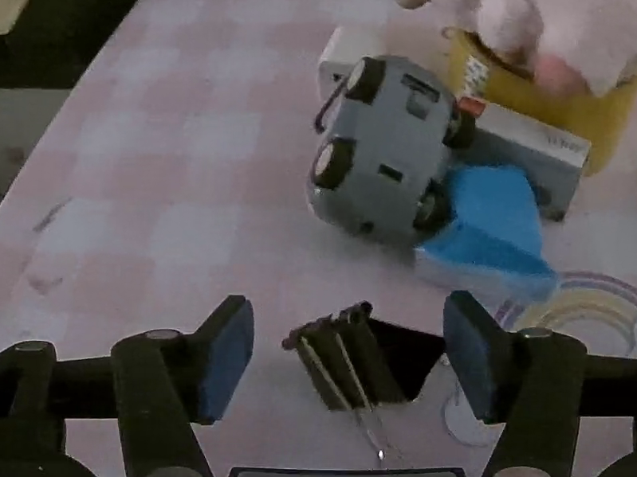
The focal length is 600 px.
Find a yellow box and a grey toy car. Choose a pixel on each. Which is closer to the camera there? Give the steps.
Yellow box: at (597, 119), depth ≈ 20.6 cm
Grey toy car: at (380, 166), depth ≈ 18.3 cm
Depths: 18.3 < 20.6
Closer: grey toy car
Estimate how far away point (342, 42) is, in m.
0.254
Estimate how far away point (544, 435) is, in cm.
6.8
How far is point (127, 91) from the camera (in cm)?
27.3
